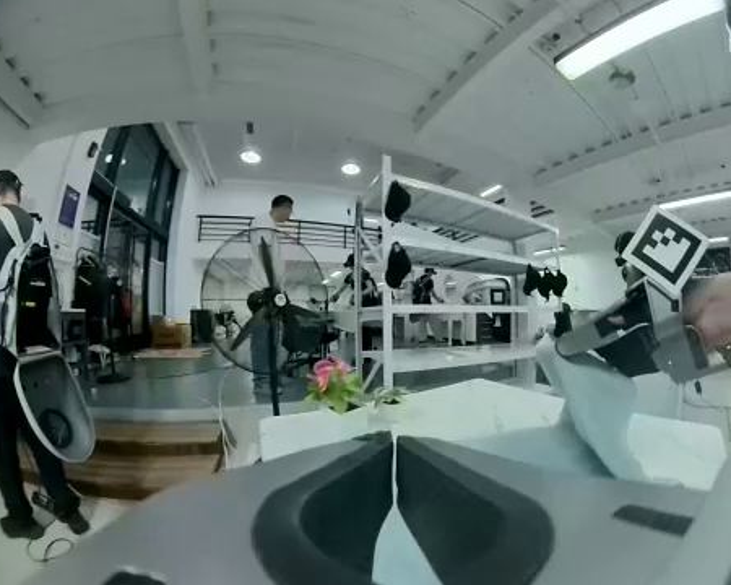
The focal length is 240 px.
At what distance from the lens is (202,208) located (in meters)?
6.451

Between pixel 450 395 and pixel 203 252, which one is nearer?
pixel 450 395

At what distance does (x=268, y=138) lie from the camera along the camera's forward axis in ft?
17.340

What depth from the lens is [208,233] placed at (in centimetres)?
648.1

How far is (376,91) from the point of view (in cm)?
187.7

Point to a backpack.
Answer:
(7, 340)

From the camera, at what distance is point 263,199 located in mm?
6970

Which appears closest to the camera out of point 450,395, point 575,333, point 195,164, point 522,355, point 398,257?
point 575,333

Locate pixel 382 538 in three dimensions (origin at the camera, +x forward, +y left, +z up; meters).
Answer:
(0.174, -0.011, -0.243)

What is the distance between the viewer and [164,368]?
2.654 metres

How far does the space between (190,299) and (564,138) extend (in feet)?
26.112

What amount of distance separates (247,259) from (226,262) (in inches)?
5.27

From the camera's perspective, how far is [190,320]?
17.746 ft

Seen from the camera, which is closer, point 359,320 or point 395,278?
point 395,278

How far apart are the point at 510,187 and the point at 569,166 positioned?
0.819m

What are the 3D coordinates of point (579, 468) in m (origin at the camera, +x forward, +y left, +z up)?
(0.221, -0.304, -0.249)

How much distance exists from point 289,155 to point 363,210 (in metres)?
5.313

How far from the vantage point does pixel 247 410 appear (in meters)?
1.638
